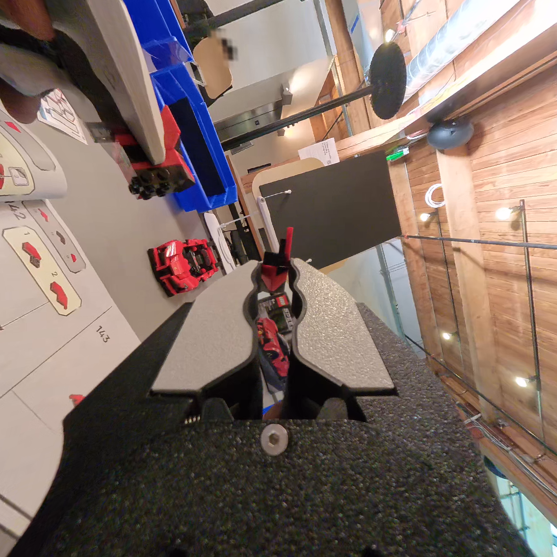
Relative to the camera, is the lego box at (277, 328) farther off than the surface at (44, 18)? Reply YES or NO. YES
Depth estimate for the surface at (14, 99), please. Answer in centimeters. 10.8
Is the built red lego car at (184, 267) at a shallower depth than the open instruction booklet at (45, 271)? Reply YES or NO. NO
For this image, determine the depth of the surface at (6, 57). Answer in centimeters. 10.0
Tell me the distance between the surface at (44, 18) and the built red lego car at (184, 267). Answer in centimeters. 24.3
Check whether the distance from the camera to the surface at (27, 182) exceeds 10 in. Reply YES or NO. NO
